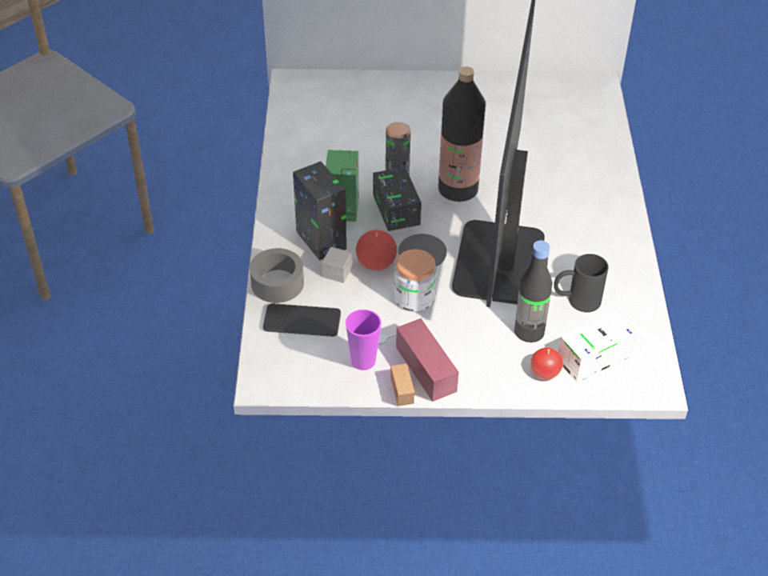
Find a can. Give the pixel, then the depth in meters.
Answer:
[398,146], 2.592 meters

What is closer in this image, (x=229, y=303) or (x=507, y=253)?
(x=507, y=253)

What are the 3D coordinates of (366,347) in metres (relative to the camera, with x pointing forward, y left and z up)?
(2.255, 0.033, -0.109)

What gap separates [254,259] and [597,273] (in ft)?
2.22

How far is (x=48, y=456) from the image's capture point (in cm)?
314.7

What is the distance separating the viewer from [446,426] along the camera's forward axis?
322.4 cm

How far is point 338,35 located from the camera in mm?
2882

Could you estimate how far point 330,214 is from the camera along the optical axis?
7.985ft

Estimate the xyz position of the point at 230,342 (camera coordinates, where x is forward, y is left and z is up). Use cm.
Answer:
(341.7, 42.7, -15.0)

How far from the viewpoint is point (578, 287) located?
2381 millimetres

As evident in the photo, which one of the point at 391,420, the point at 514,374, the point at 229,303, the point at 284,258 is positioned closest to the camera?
the point at 514,374

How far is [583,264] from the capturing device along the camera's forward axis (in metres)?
2.41

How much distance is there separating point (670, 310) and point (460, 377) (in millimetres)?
1390

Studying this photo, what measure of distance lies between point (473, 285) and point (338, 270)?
0.27m

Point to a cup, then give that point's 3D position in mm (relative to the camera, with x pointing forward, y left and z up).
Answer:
[363, 338], at (2230, 37, -91)

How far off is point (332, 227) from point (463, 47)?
69.1 centimetres

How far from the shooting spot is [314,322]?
2.38 m

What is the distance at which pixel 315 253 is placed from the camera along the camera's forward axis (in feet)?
8.24
